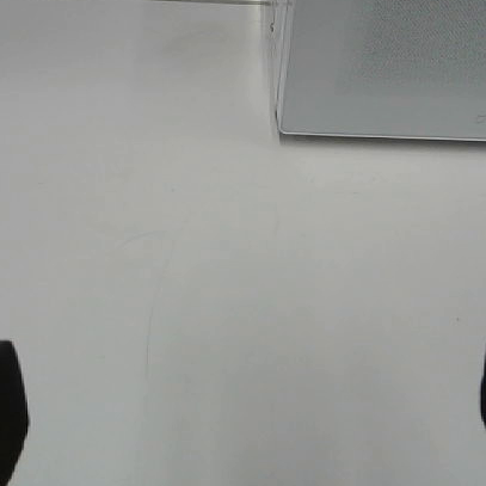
what in-plane offset gets the end effector aligned with the microwave at (x=461, y=60) in the wrist cam view
Use cm. Answer in a sentence.
Along its own axes, the gripper should go toward the microwave at (x=461, y=60) by 17.1 cm right and 4.0 cm up.
How far forward of the tool tip is the microwave at (x=461, y=60), along the tool axis? Use cm. Answer in a sentence.
In the pointing direction, the distance still to close between the jaws and the microwave at (x=461, y=60) is 39.5 cm.
